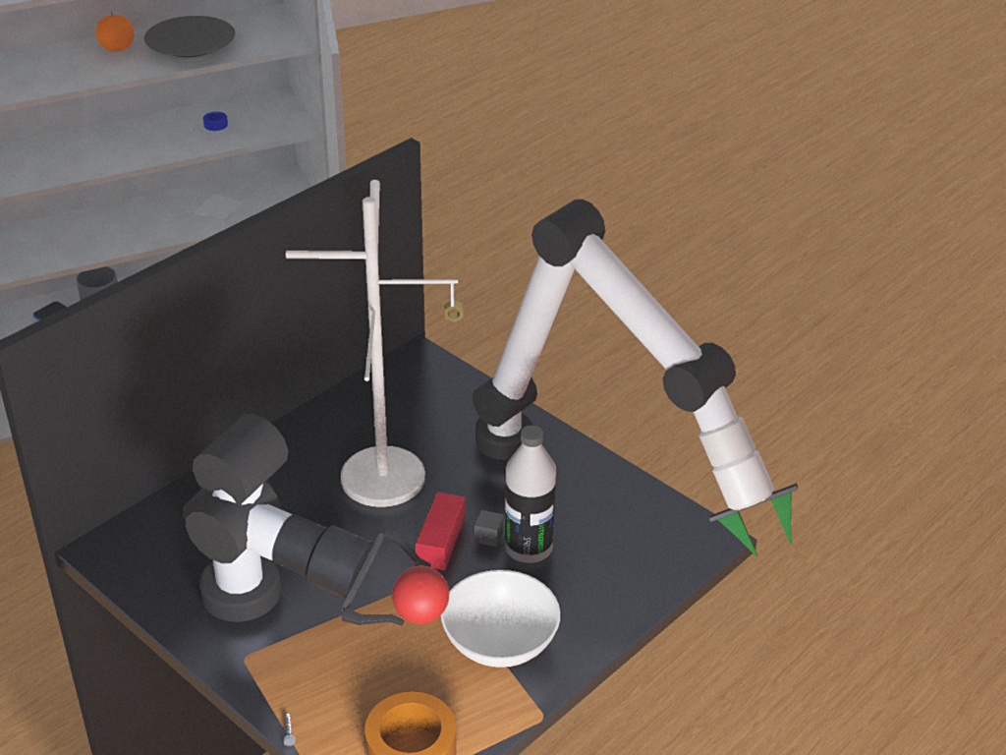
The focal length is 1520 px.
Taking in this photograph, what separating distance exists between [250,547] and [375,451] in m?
0.432

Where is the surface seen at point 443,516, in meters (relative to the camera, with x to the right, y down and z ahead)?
(-0.084, 0.197, 2.162)

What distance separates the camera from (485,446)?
2.313 m

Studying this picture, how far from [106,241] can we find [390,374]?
1.136m

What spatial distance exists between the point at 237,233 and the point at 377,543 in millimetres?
516

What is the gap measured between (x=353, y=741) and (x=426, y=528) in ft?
1.147

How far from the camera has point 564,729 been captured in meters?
2.837

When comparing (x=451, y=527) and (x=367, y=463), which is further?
(x=367, y=463)

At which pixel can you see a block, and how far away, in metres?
[488,528], 2.158 metres

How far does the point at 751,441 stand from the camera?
2022mm

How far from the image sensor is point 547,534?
213.2cm

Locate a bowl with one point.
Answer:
(501, 617)

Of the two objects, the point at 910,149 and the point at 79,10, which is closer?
the point at 79,10

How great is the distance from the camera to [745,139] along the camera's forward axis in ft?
14.945

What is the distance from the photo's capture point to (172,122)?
10.973ft

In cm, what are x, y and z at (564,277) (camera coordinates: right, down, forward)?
(8.3, -13.5, 206.0)

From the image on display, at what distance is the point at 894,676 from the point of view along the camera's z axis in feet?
9.661

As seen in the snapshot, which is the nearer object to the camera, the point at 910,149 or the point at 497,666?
the point at 497,666

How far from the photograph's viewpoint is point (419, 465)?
228.9 cm
